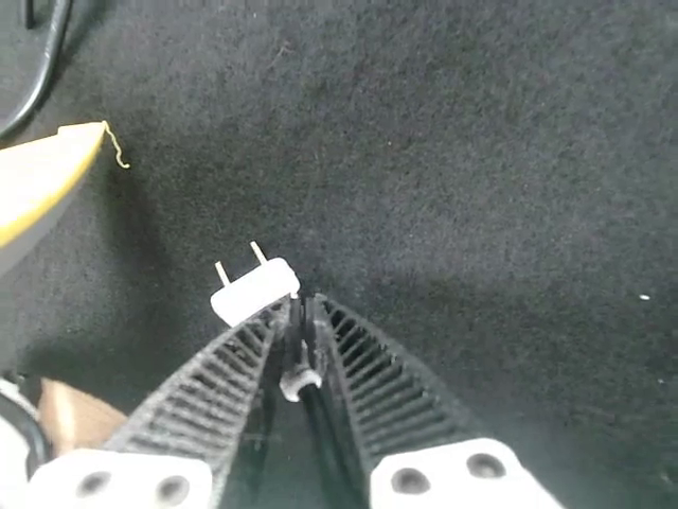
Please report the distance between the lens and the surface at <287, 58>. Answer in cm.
Roughly 13.9 cm from the viewpoint.
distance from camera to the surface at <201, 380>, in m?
Around 0.095 m.
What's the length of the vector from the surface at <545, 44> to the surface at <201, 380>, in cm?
I get 11.3 cm.
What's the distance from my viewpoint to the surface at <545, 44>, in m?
The surface at <545, 44> sits about 0.121 m away.
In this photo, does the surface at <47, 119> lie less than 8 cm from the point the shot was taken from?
No
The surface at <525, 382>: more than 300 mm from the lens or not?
No
